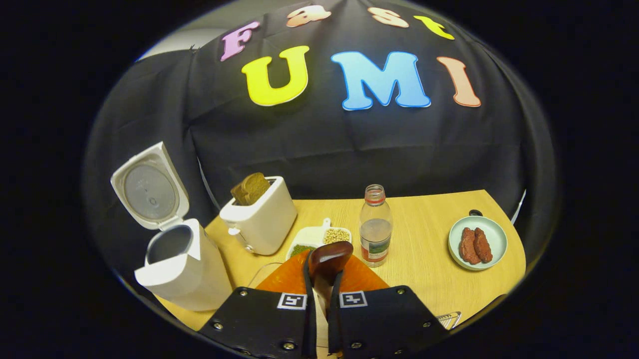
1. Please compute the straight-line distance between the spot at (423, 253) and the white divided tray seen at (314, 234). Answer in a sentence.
That's roughly 30.3 cm.
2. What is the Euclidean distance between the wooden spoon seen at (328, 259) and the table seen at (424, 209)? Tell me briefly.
Roughly 47.6 cm.
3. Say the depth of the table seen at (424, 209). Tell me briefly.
43.3 cm.
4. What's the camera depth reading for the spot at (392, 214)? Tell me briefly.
Approximately 46.0 cm.
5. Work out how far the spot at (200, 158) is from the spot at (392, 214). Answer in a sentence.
It comes to 94.4 cm.
